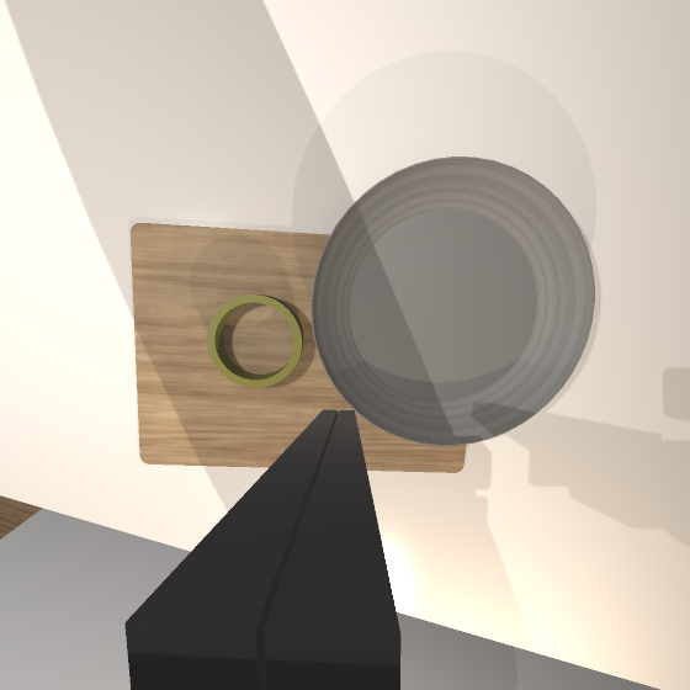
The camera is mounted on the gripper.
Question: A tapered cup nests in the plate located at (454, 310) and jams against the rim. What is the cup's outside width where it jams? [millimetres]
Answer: 271 millimetres

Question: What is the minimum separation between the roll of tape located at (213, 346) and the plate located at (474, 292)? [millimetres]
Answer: 15 millimetres

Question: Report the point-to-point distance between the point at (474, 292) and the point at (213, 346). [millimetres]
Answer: 269 millimetres

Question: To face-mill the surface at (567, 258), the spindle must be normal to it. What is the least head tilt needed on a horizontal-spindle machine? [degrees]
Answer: 50°

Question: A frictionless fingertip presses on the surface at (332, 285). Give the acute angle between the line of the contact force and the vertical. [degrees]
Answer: 37°

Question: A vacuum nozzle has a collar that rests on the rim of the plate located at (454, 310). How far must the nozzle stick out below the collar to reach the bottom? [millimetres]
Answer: 30 millimetres

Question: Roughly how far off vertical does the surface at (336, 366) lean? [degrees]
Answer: 48°

